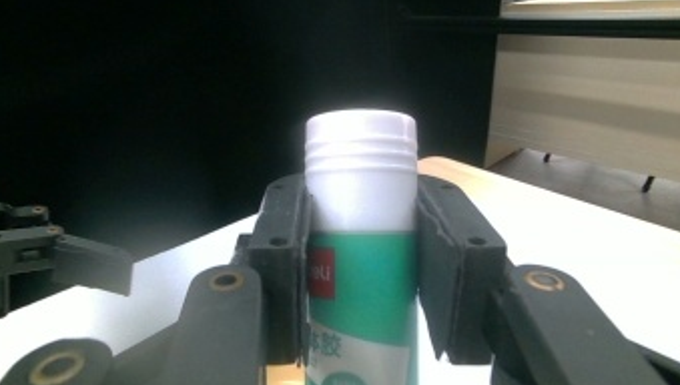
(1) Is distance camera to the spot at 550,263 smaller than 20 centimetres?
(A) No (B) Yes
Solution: A
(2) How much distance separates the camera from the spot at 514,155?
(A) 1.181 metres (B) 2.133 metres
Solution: B
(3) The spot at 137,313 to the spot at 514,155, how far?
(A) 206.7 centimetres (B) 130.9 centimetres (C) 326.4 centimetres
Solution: A
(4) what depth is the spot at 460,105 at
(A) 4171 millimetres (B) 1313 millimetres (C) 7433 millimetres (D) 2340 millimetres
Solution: B
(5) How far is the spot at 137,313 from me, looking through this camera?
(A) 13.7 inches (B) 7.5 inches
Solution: A
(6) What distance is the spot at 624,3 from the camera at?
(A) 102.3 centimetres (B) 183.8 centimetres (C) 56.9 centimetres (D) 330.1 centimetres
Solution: A
